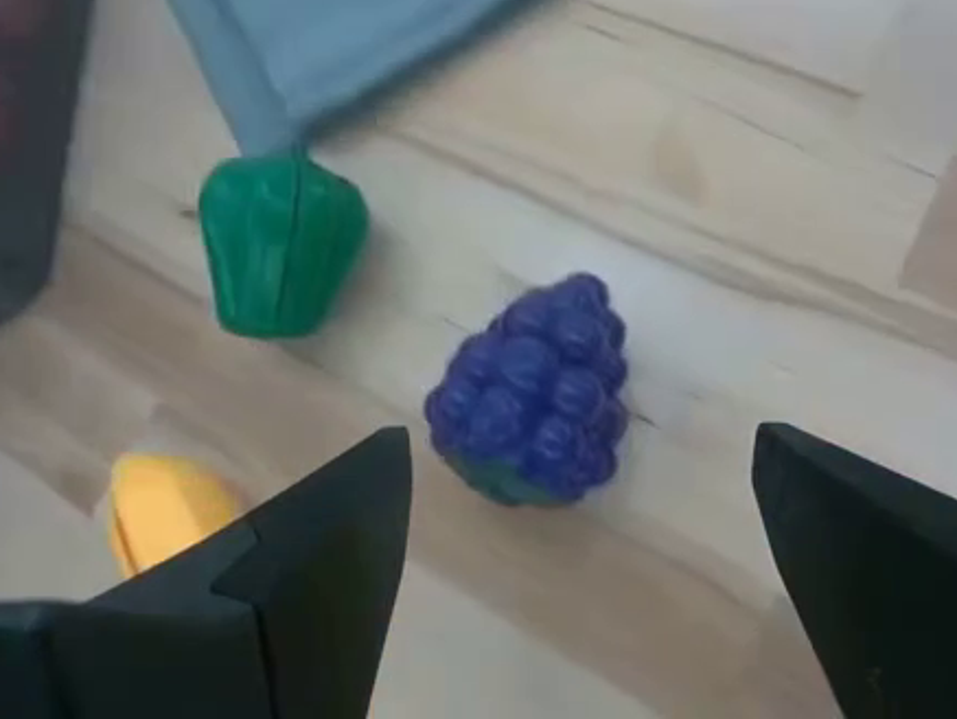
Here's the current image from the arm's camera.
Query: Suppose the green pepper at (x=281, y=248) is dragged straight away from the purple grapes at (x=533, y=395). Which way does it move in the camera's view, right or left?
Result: left
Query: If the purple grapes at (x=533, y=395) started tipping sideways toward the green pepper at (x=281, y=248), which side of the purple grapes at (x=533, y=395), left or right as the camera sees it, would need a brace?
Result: left
